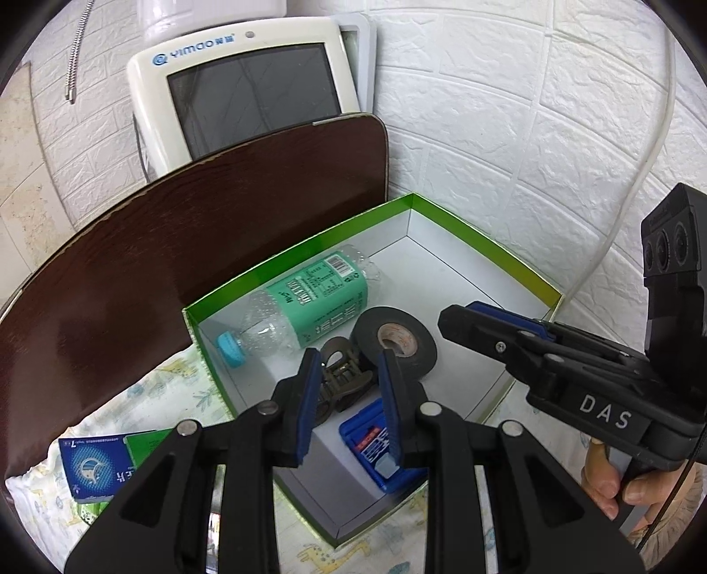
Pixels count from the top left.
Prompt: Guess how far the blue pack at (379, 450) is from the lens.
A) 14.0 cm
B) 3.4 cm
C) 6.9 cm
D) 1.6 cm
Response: A

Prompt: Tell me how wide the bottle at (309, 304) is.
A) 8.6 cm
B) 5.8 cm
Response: B

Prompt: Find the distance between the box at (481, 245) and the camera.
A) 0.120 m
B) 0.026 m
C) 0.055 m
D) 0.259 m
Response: D

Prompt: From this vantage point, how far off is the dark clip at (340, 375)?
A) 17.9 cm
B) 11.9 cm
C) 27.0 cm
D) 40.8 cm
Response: A

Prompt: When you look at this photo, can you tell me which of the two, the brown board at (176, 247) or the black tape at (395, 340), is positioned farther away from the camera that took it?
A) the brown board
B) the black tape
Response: B

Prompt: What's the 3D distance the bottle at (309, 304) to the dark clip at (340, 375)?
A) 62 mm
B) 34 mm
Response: A

